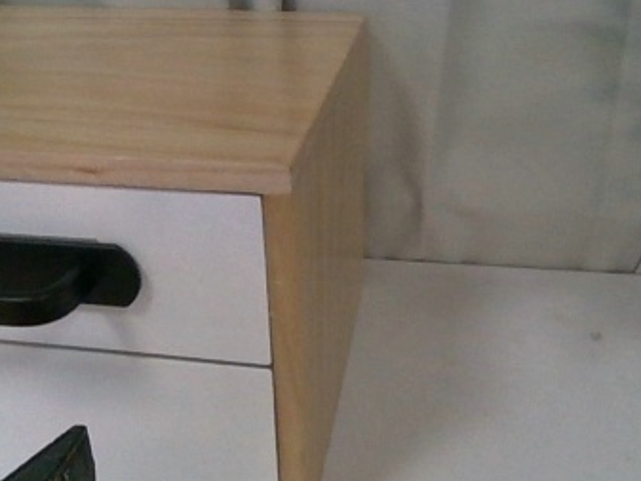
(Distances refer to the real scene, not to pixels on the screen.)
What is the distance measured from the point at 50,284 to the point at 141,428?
0.096 meters

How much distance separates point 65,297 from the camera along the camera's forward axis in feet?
0.960

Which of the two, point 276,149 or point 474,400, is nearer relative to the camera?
point 276,149

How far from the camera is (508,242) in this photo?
61.0 centimetres

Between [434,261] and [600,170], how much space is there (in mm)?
149

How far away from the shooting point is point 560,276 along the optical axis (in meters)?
0.611

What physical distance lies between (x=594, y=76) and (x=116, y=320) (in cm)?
37.9

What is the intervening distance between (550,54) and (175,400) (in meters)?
0.356

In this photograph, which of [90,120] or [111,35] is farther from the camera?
[111,35]

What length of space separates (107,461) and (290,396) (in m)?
0.108

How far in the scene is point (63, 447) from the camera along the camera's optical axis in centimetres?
9.1

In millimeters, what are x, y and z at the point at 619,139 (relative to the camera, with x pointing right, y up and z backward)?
(217, 73, -551)

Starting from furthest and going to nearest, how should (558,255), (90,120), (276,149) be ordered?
(558,255) → (90,120) → (276,149)

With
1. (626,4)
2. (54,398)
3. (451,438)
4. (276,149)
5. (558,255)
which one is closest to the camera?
(276,149)

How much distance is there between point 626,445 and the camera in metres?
0.445

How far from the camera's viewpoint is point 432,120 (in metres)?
0.555

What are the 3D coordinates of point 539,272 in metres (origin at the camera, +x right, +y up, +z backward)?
(0.179, -0.027, -0.617)

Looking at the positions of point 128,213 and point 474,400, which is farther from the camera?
point 474,400

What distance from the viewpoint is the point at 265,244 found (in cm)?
29.3

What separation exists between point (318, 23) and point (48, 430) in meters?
0.291

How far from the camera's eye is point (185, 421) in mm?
346

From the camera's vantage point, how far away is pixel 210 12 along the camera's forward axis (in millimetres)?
519

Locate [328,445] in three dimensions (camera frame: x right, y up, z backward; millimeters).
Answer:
(5, -122, -445)
